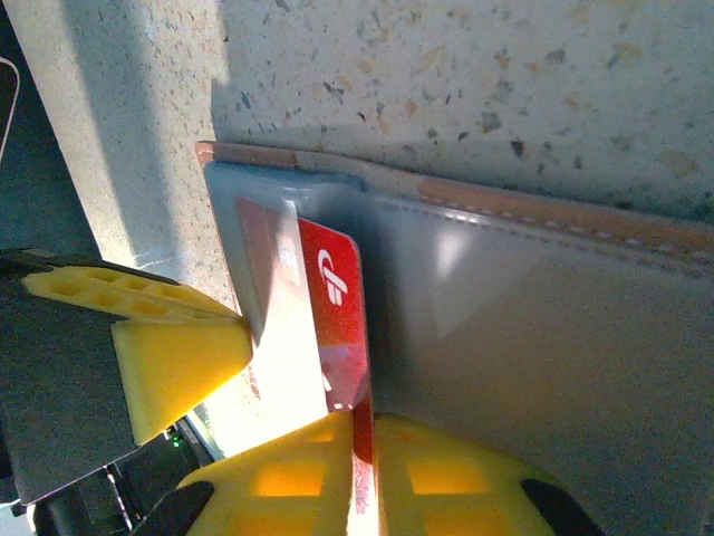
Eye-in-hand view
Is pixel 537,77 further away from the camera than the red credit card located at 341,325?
no

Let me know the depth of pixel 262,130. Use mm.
115mm

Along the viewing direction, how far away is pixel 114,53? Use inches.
7.8in

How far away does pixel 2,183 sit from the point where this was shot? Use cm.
54.5cm

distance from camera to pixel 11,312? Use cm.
10.4cm

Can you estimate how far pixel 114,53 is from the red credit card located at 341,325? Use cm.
19.1cm

